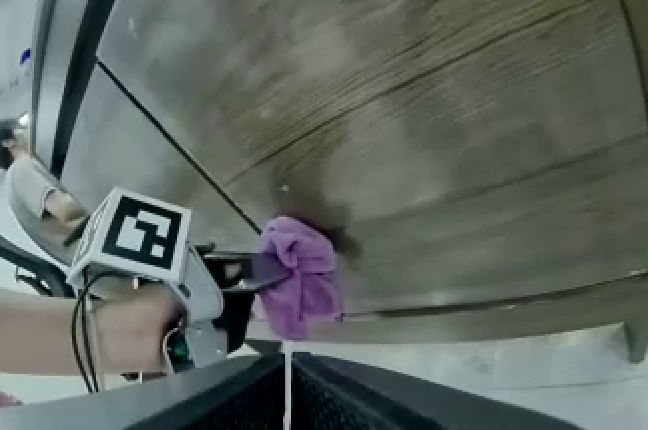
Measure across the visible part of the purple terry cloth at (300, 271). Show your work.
Real span ≈ 12.0 cm
Edge pixels: (300, 221), (300, 339)
Span in pixels = 339 - 221 = 118 px
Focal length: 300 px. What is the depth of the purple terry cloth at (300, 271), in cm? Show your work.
Depth = focal length · real span / span in pixels = 300 · 12.0 / 118 = 30.5 cm
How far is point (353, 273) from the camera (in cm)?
33.7
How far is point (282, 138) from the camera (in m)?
0.25
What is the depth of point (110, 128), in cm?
34.0
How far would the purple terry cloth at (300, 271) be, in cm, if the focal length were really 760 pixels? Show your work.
Depth = focal length · real span / span in pixels = 760 · 12.0 / 118 = 77.3 cm
